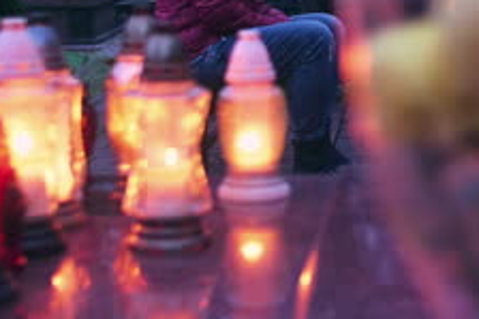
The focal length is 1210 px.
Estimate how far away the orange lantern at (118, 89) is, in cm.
194.1
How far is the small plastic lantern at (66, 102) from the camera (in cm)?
181.6
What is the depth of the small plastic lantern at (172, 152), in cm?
171.1
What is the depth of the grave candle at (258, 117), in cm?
184.8
